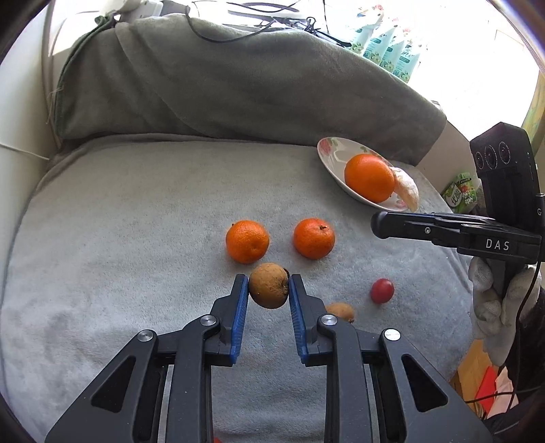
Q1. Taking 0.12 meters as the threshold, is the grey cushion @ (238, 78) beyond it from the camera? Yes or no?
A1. Yes

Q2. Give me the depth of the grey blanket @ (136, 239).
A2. Somewhere near 0.168 meters.

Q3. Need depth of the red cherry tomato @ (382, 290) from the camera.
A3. I'd estimate 0.171 meters.

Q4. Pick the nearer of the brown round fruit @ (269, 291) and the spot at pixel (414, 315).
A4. It looks like the brown round fruit @ (269, 291) is nearer.

